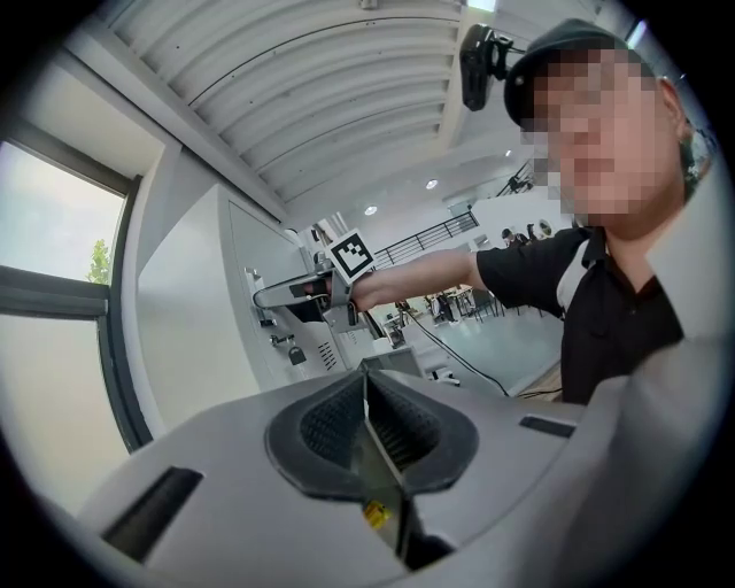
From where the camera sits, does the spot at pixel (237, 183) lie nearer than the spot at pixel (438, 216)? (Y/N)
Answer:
Y
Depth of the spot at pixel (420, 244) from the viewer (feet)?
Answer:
23.2
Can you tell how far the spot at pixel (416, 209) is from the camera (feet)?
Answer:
22.0
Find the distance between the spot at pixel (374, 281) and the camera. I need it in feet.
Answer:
0.9
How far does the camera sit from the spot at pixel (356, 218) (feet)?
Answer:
21.2
